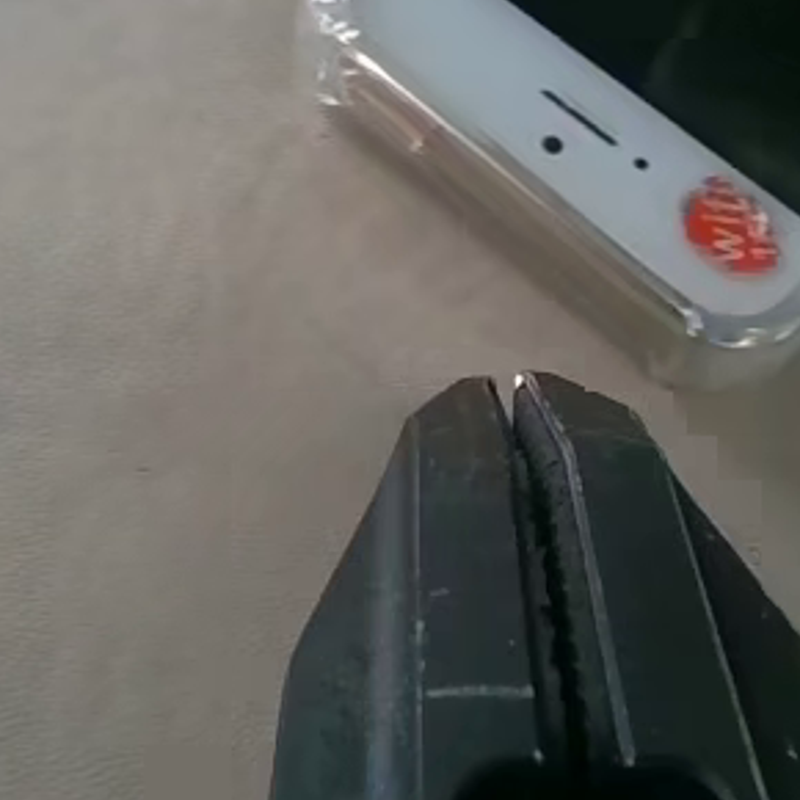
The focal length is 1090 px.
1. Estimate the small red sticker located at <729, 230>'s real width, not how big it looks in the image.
1.1 centimetres.
